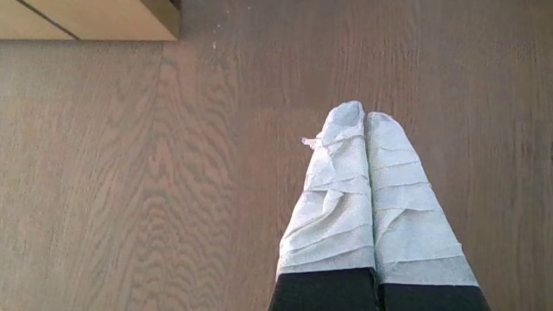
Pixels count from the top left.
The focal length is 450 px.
The estimated depth of the spot at x=215, y=218 from the camera is 61.8 centimeters.
The spot at x=107, y=167 sits 65.1 centimeters from the camera.
In camera coordinates, the spot at x=179, y=152 has a depth of 63.9 centimeters.
The range from the camera to the spot at x=36, y=263 is 64.7 centimeters.
The vector from the spot at x=36, y=263 to the spot at x=179, y=152 has a length of 24.4 centimeters.
Judging by eye, the spot at x=481, y=241 is 56.9 centimeters from the camera.
